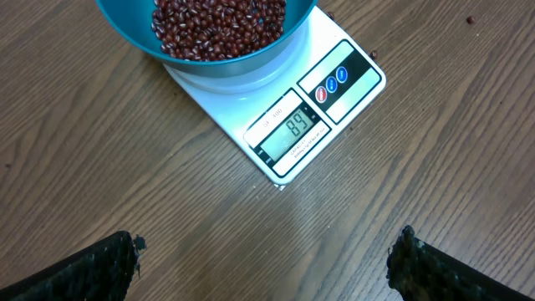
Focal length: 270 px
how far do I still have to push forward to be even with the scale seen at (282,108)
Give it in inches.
about 6.9 inches
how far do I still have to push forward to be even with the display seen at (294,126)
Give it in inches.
about 6.6 inches
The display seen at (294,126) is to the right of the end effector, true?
yes
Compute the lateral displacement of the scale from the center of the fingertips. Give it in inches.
0.5 inches right
